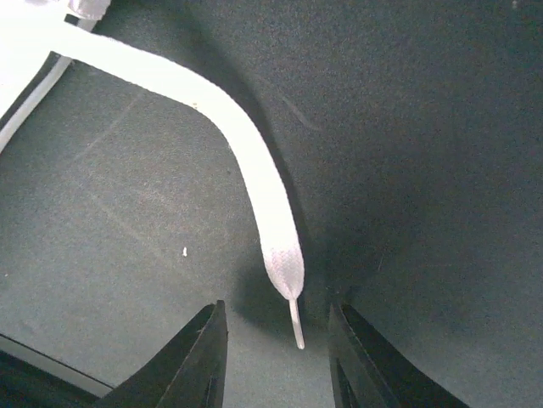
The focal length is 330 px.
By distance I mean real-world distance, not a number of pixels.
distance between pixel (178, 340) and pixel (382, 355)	4 cm.
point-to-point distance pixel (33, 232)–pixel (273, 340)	9 cm.
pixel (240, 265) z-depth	10 cm.
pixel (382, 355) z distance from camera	6 cm.
